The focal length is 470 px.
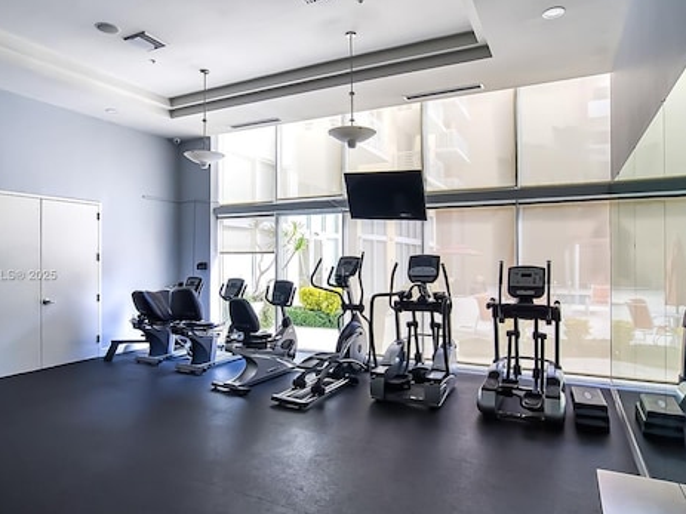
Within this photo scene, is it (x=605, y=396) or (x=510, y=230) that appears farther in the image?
(x=510, y=230)

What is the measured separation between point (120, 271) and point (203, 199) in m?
2.03

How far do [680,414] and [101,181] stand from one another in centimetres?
828

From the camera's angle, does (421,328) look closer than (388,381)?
No

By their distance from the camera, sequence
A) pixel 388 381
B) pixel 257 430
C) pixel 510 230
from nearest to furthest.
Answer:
pixel 257 430 → pixel 388 381 → pixel 510 230

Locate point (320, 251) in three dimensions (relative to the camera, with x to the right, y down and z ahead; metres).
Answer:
(-0.39, -0.09, 8.13)

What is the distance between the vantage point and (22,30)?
5.34m

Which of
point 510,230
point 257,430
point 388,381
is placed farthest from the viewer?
point 510,230

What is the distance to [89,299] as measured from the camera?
7.59 metres

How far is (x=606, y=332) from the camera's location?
6180 millimetres

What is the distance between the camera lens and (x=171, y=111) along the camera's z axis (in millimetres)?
7657

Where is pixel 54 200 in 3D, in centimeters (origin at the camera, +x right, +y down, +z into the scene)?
(-434, -84, 707)

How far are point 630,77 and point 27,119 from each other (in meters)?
7.52

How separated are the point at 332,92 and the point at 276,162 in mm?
2326

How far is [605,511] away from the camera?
93.7 inches

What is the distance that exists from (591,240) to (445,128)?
260 centimetres

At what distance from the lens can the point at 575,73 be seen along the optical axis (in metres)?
5.74

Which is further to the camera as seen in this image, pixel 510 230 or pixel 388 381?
pixel 510 230

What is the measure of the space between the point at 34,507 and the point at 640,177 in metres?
6.01

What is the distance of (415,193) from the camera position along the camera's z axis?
5.95m

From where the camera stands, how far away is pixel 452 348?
6339mm

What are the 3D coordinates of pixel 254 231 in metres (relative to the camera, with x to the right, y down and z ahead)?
(-1.67, -0.46, 8.79)

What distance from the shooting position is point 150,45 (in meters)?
5.59
